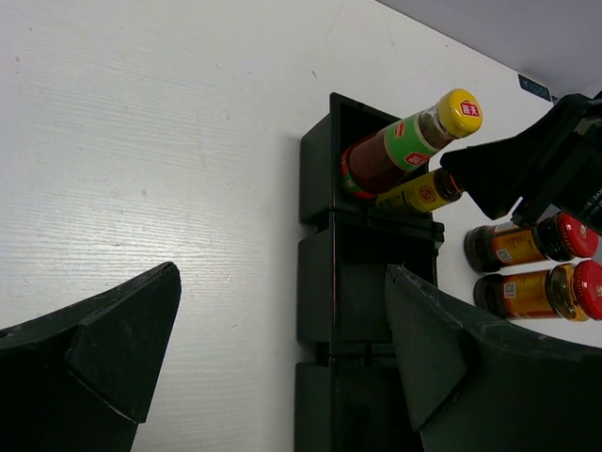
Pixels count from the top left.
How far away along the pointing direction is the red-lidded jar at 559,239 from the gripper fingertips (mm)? 170 mm
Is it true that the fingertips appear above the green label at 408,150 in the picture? no
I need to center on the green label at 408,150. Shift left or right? right
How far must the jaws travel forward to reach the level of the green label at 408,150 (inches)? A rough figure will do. 6 in
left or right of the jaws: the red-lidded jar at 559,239 right
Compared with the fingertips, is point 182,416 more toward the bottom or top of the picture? bottom
